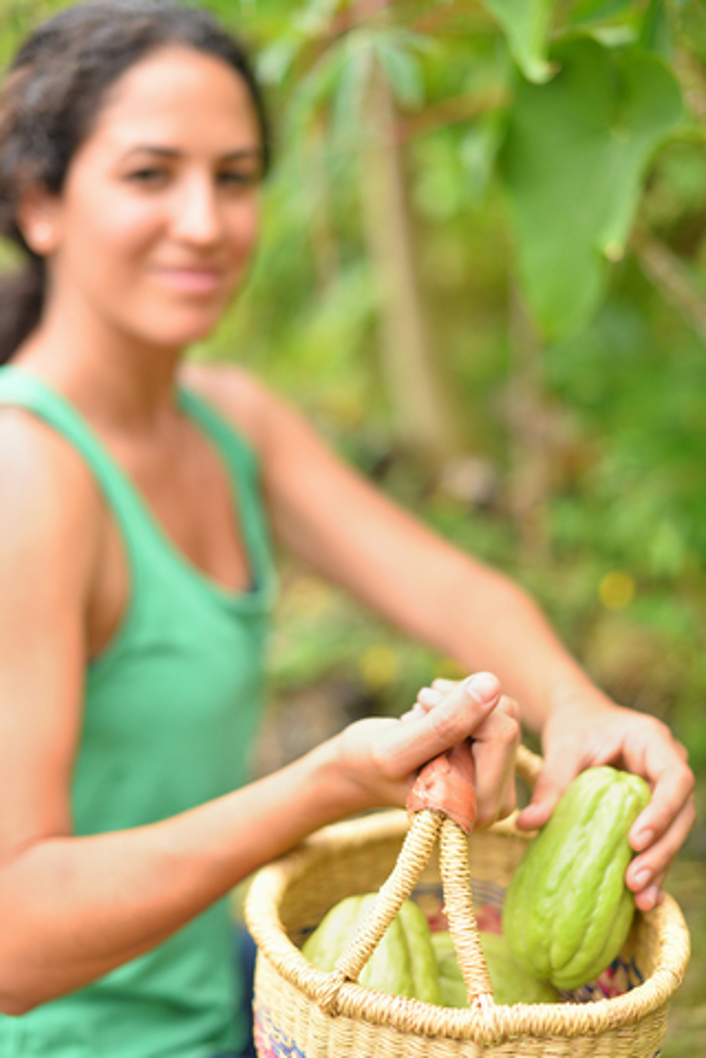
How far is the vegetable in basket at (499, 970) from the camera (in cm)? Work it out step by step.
Edges: (441, 1000), (557, 994)
Actual size ≈ 9.5 cm
Size in the image = √((557 − 441)² + (1000 − 994)²) = 116 px
Focal length ≈ 1000 px
Distance from the camera = focal length × actual size ÷ size in the image = 1000 × 9.5 ÷ 116 = 81.9 cm
